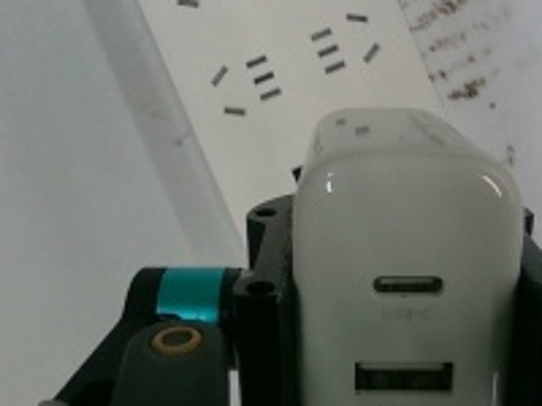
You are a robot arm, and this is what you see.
estimated depth of the white USB charger at column 402, row 301 (m): 0.079
sensor-to-pixel column 220, row 158 distance (m): 0.214
farther from viewpoint pixel column 437, row 385 vs pixel column 299, row 39: pixel column 299, row 39
